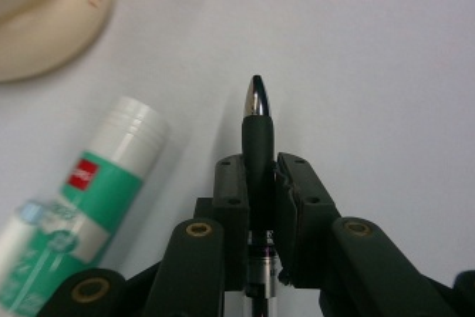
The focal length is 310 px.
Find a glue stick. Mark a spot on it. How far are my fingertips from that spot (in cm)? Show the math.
Where the fingertips would meet: pixel (256, 191), depth ≈ 11.4 cm
Glue stick: pixel (78, 223), depth ≈ 10.6 cm
Forward = object depth - fingertip depth = 10.6 - 11.4 = -0.8 cm
Right of the fingertips ≈ -6.2 cm
Down from the fingertips ≈ 1.1 cm
Distance = √(forward² + right² + down²) = √((-0.8)² + (-6.2)² + 1.1²) = 6.3 cm
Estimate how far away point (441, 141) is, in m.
0.144
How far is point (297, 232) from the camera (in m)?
0.077
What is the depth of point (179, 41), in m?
0.154
